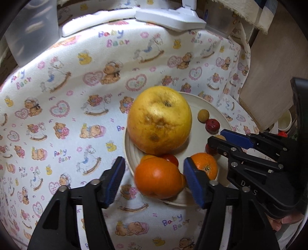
### Is it the case that the baby-bear patterned cloth at pixel (77, 115) is closer to the camera than the red lychee at pixel (212, 125)? Yes or no?
yes

### Estimate the real-world distance between the red lychee at pixel (212, 125) and the spot at pixel (253, 122). No need to be exact. Tell me briefly.
Around 218 mm.

### the depth at the brown longan at pixel (203, 115)? No need to be exact. Tell me briefly.
Roughly 205 mm from the viewpoint.

### Going by depth from the camera, is the orange at pixel (158, 177) the nearer one relative to the tangerine at pixel (206, 165)? Yes or no?
yes

### depth of the big yellow pomelo at pixel (159, 119)
No need to be exact. Tell me briefly.
I'd estimate 120 mm.

### Does the cream plate at pixel (200, 103) lie farther from the camera than the spot at pixel (192, 164)? Yes or no?
yes

### Check whether the spot at pixel (253, 122) lies at a greater depth than the spot at pixel (129, 142). Yes or no?
yes

### Need the farther of the spot at pixel (125, 191) and the spot at pixel (177, 186) from the camera. Tell me briefly.
The spot at pixel (125, 191) is farther.

